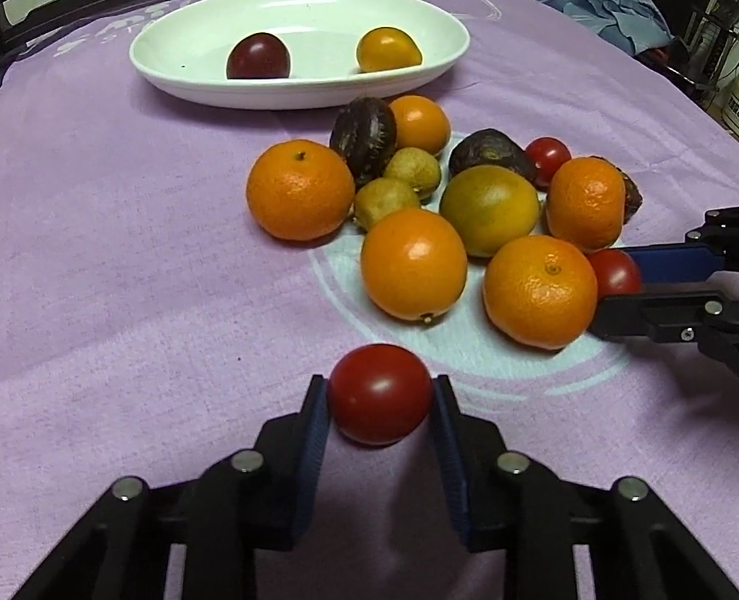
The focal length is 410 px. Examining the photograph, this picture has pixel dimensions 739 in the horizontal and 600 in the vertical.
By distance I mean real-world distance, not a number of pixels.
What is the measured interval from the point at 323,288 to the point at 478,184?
2.81 inches

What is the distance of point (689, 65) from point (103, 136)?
4.148 feet

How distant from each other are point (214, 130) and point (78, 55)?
0.827 feet

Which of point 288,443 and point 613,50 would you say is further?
point 613,50

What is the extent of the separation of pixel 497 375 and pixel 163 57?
30.6 centimetres

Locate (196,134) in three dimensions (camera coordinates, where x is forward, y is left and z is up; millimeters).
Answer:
(198, 97, 92)

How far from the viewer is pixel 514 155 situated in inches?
7.12

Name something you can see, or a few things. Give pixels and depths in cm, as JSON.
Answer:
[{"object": "red cherry tomato", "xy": [380, 393], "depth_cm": 10.5}]

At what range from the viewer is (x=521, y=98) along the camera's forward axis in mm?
260

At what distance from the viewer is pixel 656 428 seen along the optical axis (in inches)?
4.91

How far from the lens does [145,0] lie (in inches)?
13.54

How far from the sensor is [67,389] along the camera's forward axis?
0.115 metres

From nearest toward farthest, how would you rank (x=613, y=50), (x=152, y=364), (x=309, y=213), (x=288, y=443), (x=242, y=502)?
(x=242, y=502) < (x=288, y=443) < (x=152, y=364) < (x=309, y=213) < (x=613, y=50)

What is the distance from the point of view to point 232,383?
0.127m

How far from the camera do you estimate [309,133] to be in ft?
0.674

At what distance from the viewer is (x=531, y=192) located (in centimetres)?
14.9

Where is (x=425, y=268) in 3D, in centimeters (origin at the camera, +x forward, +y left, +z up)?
(12.7, -1.8, 1.0)

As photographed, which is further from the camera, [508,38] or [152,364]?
[508,38]
